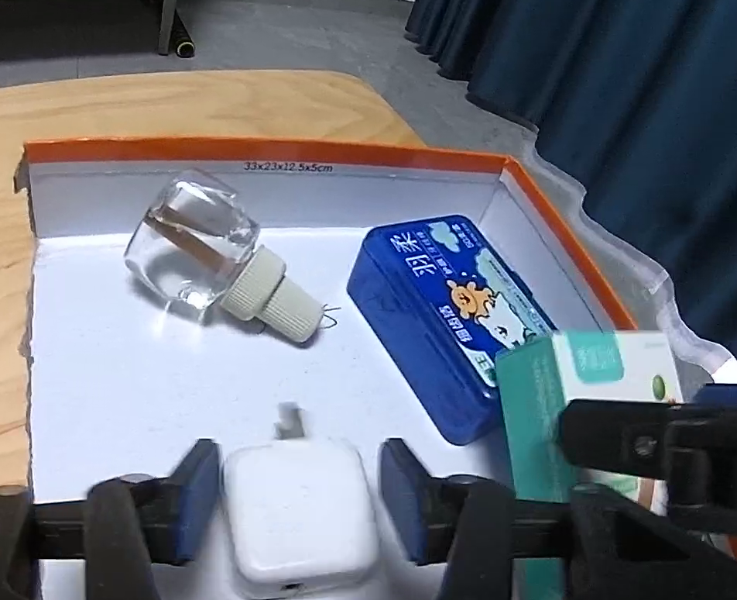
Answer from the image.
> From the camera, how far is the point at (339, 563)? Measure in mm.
138 mm
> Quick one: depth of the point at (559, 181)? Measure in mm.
1257 mm
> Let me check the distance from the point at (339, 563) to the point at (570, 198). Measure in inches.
47.5 in
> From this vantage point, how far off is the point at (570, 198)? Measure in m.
1.216 m
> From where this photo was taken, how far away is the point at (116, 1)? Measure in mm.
1262 mm
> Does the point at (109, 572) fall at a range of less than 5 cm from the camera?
No
